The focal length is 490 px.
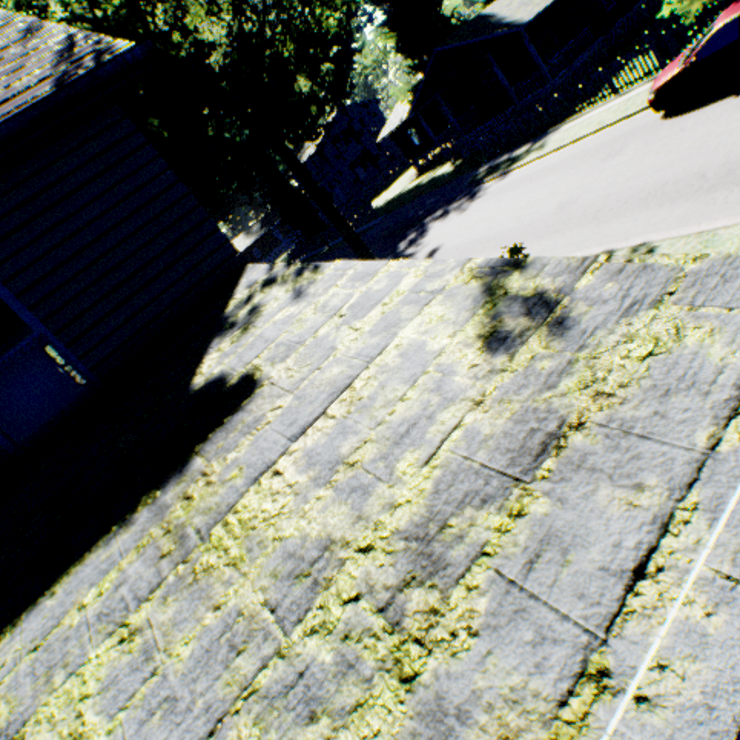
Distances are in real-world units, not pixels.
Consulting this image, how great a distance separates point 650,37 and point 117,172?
67.7 ft

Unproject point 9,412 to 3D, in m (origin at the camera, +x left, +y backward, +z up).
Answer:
(9.73, -12.63, -1.13)

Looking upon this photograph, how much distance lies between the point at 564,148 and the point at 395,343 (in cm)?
1991

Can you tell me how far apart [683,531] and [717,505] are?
0.34 ft

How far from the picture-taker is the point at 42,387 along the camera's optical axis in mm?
12960

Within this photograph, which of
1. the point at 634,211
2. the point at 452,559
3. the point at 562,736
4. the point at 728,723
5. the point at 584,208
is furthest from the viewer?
the point at 584,208

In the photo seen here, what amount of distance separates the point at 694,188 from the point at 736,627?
11.6 meters

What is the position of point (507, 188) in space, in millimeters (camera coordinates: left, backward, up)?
(-5437, -19752, 7359)

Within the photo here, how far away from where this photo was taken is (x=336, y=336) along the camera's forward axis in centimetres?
302

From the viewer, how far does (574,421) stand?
5.51 feet

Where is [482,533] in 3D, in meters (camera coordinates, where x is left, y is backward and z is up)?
(-0.33, -1.54, -0.48)

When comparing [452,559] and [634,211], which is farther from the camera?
[634,211]

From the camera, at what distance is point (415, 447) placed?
1959 millimetres

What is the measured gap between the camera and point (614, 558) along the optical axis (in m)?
1.31

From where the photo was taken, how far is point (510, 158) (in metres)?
23.2

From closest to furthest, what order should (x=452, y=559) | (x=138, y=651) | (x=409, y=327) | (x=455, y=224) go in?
(x=452, y=559)
(x=138, y=651)
(x=409, y=327)
(x=455, y=224)

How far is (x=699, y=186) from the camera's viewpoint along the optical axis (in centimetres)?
1019

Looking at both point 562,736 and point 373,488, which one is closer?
point 562,736

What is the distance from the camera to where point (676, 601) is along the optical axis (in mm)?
1188

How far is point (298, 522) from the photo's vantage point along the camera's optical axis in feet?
6.47

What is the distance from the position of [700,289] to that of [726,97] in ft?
49.6

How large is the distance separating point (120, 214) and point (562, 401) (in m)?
4.96
